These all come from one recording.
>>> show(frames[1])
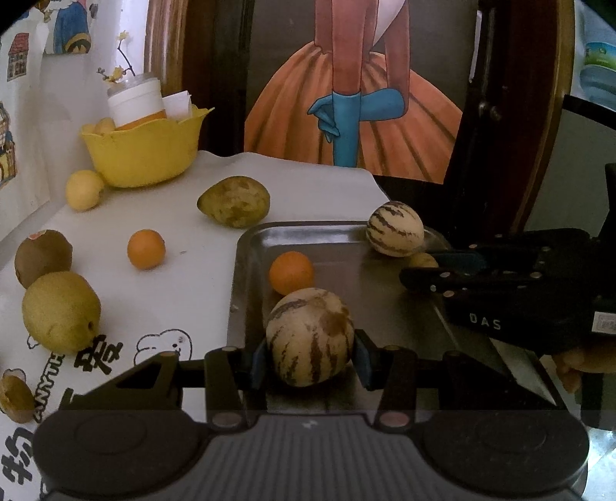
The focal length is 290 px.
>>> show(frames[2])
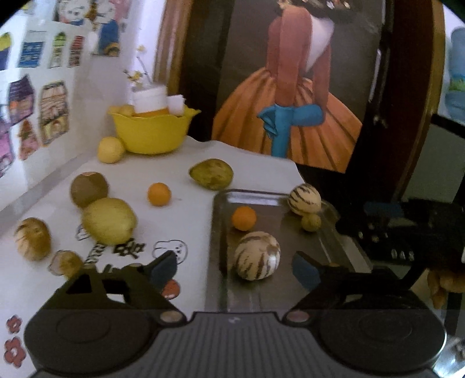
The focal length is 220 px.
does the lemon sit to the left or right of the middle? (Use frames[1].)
Left
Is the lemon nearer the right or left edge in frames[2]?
Left
